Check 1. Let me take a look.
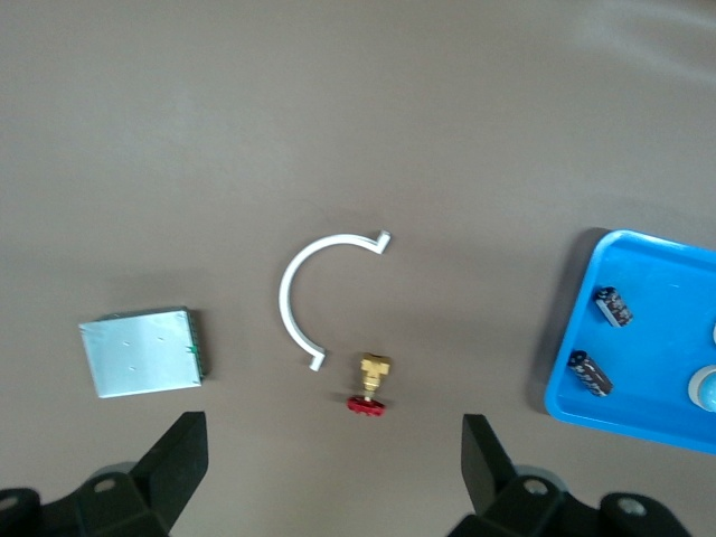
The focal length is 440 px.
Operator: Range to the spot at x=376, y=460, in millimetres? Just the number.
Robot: 609
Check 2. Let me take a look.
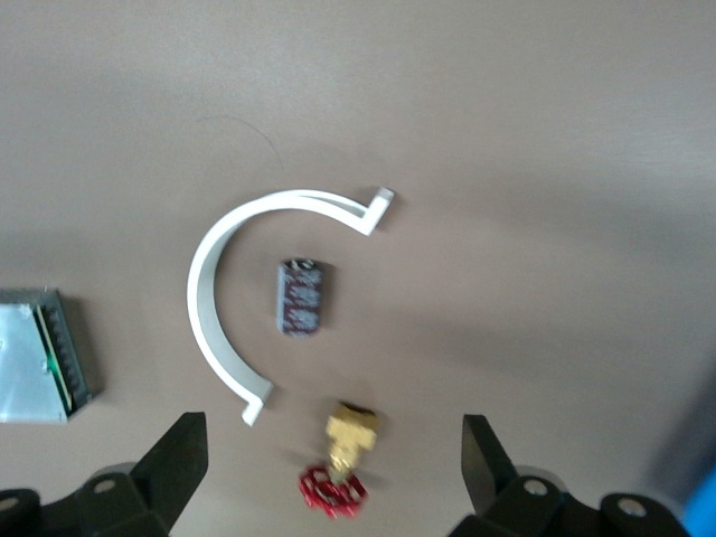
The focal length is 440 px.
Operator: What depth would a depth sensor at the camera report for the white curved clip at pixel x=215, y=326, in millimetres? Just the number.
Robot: 322
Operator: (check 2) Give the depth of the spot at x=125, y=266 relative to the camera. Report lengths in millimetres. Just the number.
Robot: 326
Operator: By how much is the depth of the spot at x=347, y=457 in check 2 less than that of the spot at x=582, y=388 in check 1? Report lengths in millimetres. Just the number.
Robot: 282
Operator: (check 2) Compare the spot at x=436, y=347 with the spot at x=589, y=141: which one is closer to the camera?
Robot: spot at x=589, y=141
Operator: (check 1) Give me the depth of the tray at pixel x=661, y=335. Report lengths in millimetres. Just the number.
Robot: 588
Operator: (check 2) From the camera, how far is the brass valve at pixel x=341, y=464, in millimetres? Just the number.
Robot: 315
